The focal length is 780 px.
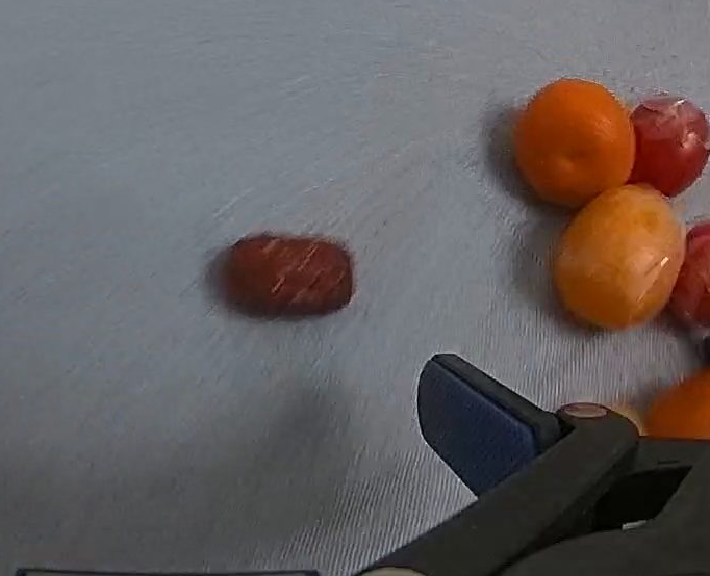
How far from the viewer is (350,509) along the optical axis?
17.9 centimetres

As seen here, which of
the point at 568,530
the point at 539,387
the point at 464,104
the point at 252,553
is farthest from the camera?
the point at 464,104

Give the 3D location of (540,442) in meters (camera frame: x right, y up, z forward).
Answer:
(0.027, -0.022, 0.107)

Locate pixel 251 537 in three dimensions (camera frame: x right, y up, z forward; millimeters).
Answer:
(-22, -58, 173)

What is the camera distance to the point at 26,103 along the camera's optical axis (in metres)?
0.203

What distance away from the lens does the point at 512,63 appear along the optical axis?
0.770ft

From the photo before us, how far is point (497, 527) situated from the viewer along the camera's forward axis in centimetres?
7.7

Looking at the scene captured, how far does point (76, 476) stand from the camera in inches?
6.70

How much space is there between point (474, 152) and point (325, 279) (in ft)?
0.211

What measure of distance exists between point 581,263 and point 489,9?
9.5 cm

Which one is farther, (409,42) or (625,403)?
(409,42)

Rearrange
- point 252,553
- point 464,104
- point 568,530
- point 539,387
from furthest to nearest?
point 464,104 → point 539,387 → point 252,553 → point 568,530

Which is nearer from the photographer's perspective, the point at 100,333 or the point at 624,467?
the point at 624,467

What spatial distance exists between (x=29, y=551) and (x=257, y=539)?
53 millimetres

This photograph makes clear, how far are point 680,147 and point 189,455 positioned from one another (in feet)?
0.526

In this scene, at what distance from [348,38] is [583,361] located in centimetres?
11.8

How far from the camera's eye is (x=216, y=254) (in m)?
0.196

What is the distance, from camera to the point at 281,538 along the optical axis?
174mm

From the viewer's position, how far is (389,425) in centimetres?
18.8

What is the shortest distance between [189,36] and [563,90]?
0.113 meters

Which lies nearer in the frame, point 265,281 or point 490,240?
point 265,281

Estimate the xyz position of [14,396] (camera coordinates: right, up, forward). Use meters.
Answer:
(-0.081, -0.028, 0.174)

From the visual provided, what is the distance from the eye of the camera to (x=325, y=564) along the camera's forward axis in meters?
0.174
